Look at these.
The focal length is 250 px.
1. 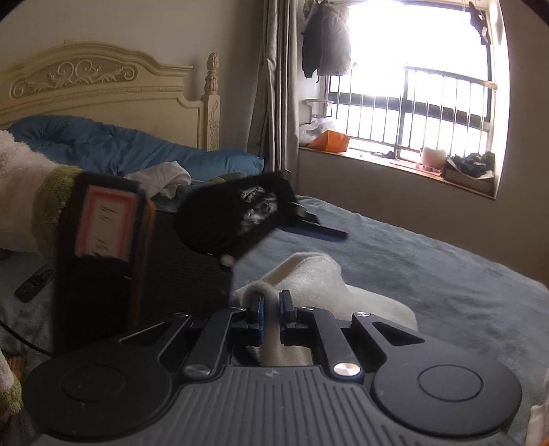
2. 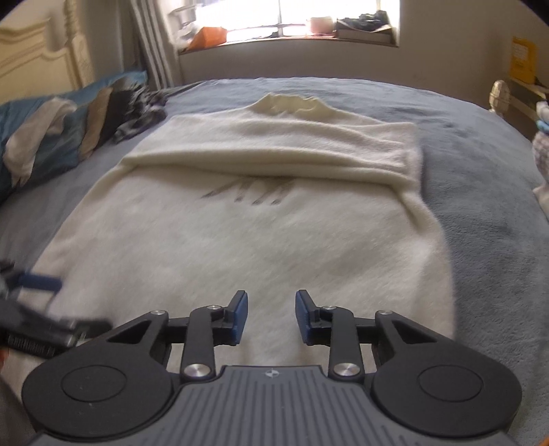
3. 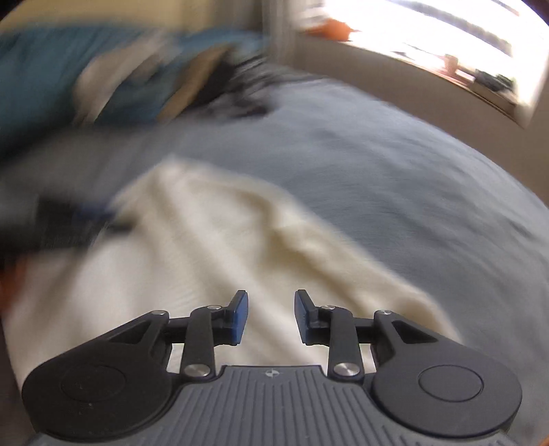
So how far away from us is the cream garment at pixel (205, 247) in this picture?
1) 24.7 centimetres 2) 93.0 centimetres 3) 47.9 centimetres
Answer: 1
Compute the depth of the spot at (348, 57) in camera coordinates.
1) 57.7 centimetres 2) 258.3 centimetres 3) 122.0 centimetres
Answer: 3
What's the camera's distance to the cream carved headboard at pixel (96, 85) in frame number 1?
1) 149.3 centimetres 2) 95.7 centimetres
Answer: 2
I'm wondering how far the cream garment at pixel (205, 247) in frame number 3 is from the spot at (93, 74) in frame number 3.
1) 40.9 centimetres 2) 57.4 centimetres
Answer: 2
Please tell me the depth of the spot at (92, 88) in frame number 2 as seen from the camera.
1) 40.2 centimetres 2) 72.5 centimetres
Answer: 2
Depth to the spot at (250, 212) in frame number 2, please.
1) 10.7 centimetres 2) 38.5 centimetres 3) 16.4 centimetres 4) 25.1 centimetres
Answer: 4
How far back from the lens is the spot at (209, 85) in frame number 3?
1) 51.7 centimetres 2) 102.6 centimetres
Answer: 1
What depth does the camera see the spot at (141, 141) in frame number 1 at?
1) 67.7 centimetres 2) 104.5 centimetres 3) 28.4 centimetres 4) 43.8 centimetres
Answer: 2
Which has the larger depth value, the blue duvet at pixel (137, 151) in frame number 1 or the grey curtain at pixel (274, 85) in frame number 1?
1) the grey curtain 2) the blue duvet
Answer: 1
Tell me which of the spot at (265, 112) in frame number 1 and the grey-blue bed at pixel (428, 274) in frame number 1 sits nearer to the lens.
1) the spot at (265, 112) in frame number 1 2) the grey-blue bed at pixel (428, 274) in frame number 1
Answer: 2
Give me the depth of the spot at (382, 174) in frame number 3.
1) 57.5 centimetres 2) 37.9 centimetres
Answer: 2
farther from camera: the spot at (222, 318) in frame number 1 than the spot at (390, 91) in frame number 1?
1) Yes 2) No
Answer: 2
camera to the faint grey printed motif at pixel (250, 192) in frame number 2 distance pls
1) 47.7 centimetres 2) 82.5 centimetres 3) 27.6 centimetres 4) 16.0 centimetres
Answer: 3
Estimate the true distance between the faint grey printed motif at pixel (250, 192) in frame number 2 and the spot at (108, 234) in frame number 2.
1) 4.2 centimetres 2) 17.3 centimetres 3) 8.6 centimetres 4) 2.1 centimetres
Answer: 2
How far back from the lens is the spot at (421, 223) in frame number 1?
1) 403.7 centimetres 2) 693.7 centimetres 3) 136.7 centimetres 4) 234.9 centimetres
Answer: 3
